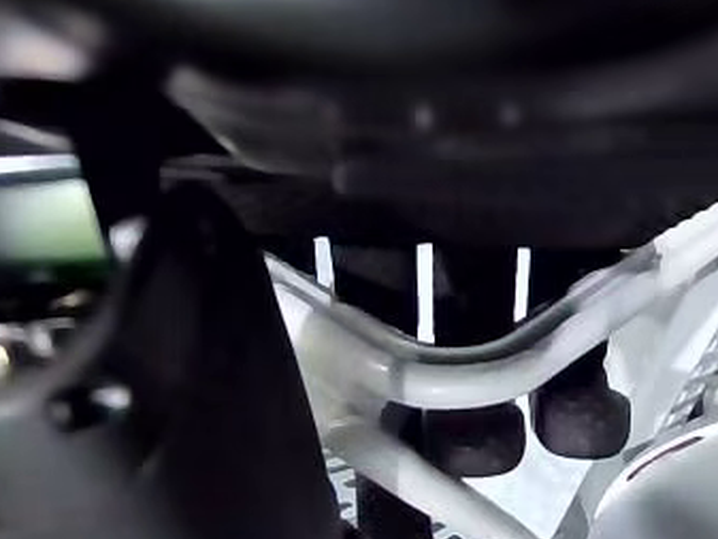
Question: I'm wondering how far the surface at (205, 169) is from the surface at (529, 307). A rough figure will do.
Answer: 0.06 m

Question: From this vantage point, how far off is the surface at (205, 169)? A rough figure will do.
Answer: 0.06 m

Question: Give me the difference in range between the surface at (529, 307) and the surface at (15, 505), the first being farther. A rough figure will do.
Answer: 0.04 m

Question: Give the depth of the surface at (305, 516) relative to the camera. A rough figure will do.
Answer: 0.07 m

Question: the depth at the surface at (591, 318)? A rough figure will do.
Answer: 0.09 m

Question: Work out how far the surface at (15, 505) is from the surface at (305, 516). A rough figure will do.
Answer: 0.03 m

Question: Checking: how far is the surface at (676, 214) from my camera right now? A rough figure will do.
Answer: 0.06 m

